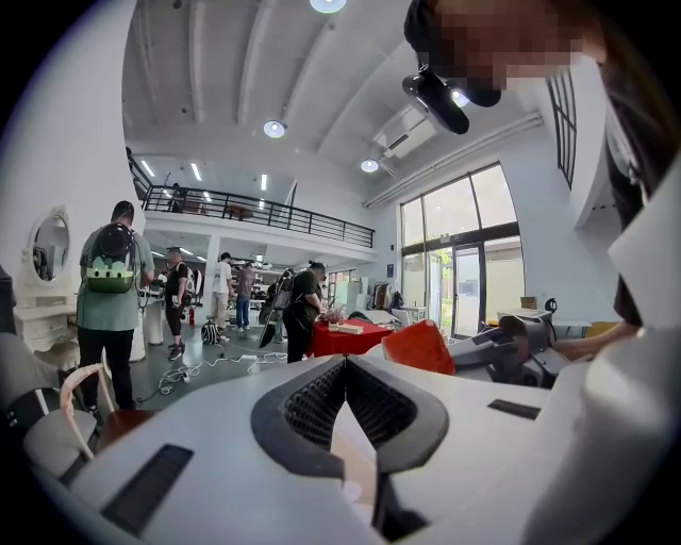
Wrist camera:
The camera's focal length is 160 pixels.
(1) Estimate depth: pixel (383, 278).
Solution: 548.1 cm
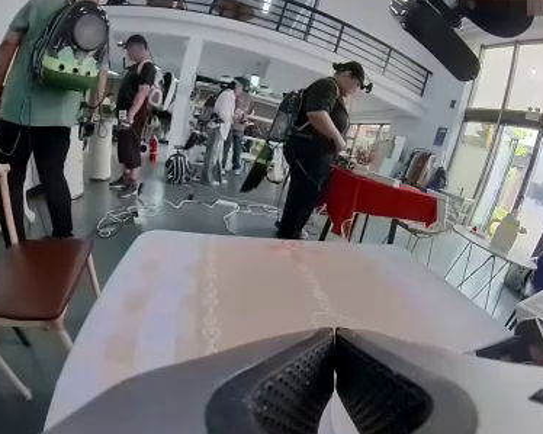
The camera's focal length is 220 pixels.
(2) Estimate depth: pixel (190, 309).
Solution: 27.0 cm
